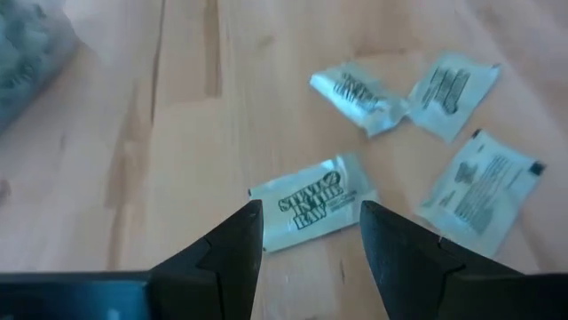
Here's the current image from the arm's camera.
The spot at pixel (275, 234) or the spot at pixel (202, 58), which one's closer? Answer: the spot at pixel (275, 234)
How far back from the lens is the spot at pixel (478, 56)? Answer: 7.0 in
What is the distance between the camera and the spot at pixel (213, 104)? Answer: 6.9 in
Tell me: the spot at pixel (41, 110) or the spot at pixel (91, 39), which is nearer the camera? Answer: the spot at pixel (41, 110)
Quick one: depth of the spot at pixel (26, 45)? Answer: 7.0 in
